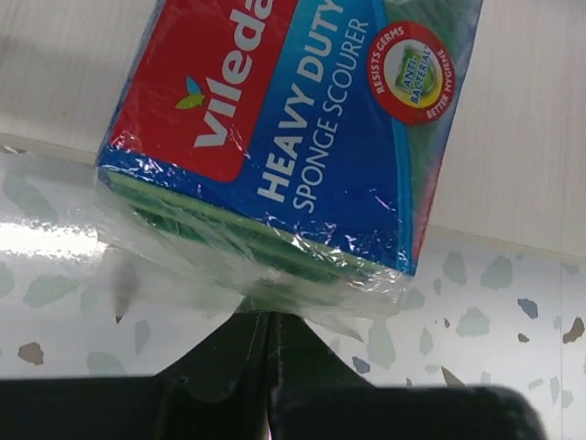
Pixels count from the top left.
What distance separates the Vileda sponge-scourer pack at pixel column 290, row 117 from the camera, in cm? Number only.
9.4
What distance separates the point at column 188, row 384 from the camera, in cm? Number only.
7.0
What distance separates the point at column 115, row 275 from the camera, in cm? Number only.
19.9
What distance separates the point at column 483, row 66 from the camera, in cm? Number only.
18.4
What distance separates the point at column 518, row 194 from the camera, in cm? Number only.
18.0
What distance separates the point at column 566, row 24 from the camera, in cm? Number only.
19.9
